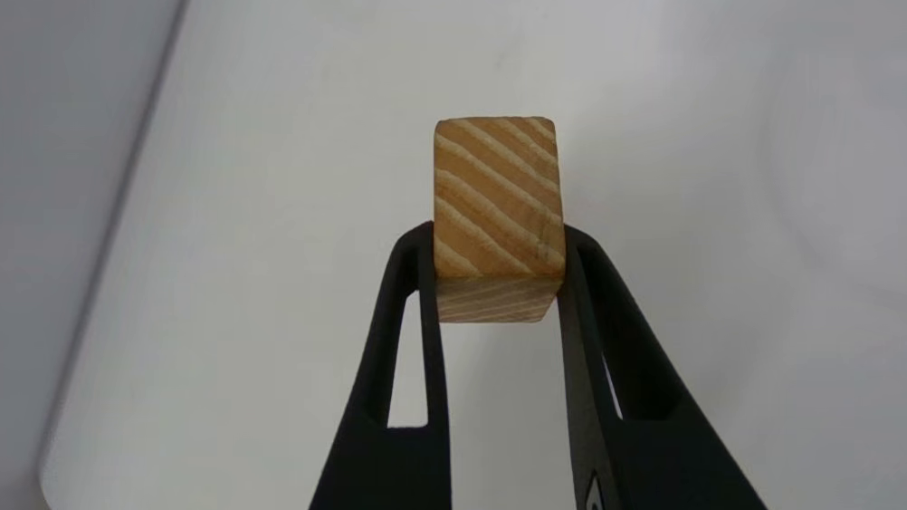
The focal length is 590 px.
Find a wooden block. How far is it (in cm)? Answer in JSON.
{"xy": [497, 217], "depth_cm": 11.3}
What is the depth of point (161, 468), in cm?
33.4
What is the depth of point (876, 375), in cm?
23.3
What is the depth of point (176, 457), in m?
0.33
